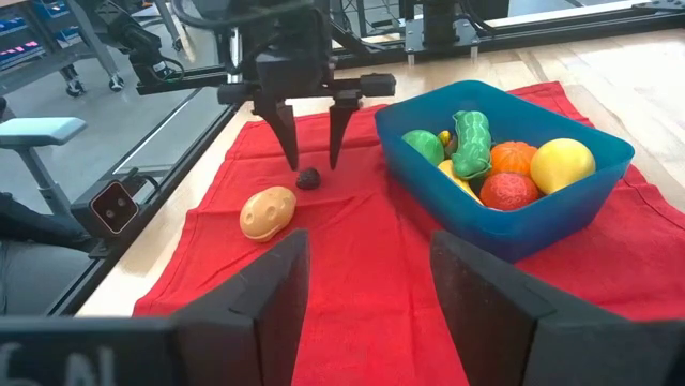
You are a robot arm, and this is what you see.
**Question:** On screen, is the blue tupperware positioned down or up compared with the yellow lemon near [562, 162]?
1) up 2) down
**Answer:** 2)

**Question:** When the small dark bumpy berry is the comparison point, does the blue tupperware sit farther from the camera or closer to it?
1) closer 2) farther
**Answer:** 1)

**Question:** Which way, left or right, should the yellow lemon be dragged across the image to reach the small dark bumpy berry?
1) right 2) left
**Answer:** 2)

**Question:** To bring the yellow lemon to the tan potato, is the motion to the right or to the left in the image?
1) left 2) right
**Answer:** 1)

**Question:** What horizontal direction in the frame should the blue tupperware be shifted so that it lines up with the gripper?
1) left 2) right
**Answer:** 1)

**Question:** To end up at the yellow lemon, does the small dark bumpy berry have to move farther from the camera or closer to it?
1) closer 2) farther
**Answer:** 1)

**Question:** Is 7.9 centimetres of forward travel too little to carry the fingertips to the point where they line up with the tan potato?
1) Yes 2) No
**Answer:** 1)

